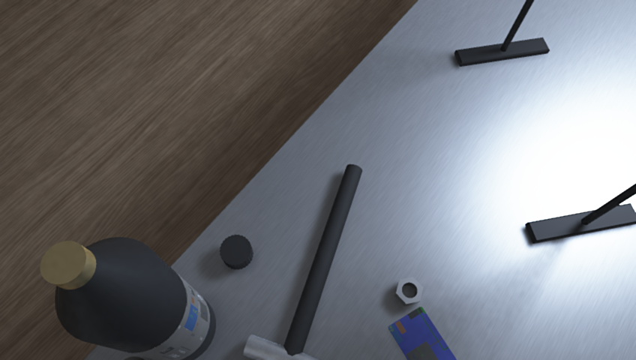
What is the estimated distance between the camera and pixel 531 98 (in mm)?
750

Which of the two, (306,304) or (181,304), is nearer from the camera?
(181,304)

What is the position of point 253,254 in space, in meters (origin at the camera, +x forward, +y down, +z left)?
(0.630, 0.103, 0.090)

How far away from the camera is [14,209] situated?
142.9cm

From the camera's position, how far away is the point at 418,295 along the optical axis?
0.59 m

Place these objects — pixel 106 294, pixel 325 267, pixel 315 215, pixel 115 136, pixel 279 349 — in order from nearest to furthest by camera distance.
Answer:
pixel 106 294 → pixel 279 349 → pixel 325 267 → pixel 315 215 → pixel 115 136

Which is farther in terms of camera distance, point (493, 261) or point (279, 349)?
point (493, 261)

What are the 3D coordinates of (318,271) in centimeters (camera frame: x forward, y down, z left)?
(59.5, 11.9, 0.0)

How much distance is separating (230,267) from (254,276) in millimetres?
34

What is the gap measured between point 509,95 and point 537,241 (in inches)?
10.00

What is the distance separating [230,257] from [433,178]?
12.47 inches

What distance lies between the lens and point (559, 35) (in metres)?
0.81

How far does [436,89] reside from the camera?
2.477 ft

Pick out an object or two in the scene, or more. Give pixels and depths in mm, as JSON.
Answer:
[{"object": "bottle", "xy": [127, 299], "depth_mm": 348}, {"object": "cap", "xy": [236, 252], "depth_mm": 606}]

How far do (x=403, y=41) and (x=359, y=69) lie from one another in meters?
0.10

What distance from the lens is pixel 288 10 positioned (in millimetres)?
1809

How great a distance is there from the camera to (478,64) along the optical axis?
30.59 inches

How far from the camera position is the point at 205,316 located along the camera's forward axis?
527 millimetres
